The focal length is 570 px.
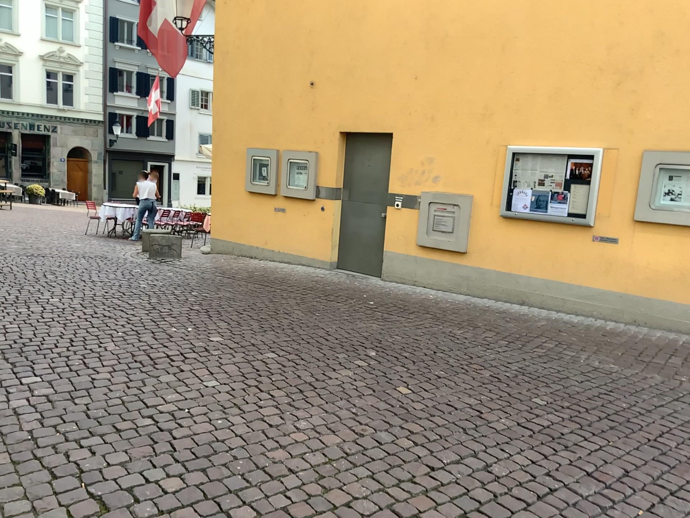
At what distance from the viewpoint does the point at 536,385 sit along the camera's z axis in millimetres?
4137

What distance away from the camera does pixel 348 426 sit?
3215 millimetres

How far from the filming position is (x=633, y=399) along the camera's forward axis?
398cm

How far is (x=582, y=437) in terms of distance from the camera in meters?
3.27

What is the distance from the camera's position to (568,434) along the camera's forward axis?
10.8 feet

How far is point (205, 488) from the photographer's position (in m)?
2.46

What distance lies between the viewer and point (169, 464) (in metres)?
2.63

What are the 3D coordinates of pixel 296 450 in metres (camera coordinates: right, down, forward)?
(-0.21, 0.96, 2.88)

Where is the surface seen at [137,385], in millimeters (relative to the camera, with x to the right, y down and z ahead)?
(-1240, 776, 3527)

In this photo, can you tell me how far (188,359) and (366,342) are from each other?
5.10 ft

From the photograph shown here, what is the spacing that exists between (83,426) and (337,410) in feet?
4.55

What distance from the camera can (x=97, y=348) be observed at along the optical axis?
166 inches

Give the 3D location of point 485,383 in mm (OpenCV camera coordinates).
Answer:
(1047, 888, 4125)

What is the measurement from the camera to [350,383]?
3.91 m

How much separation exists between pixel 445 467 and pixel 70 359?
2.64 m
